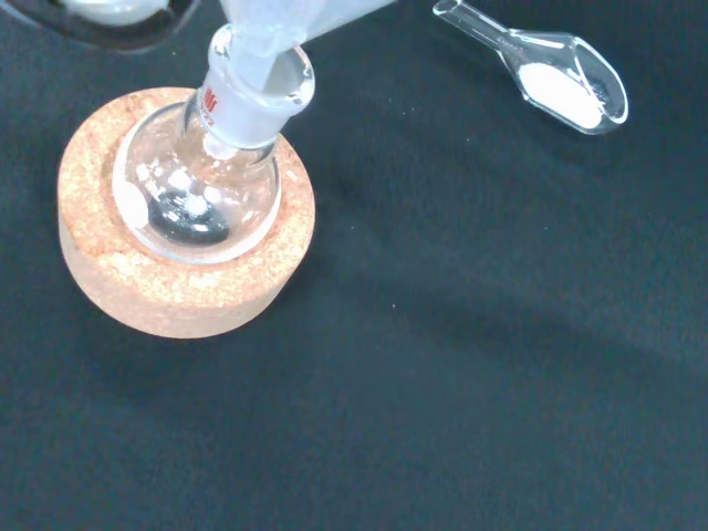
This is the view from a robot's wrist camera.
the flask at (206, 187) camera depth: 191 millimetres
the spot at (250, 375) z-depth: 227 millimetres
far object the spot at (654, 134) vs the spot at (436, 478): the spot at (654, 134)
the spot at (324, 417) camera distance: 231 millimetres
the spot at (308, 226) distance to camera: 222 millimetres
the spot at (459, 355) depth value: 261 millimetres
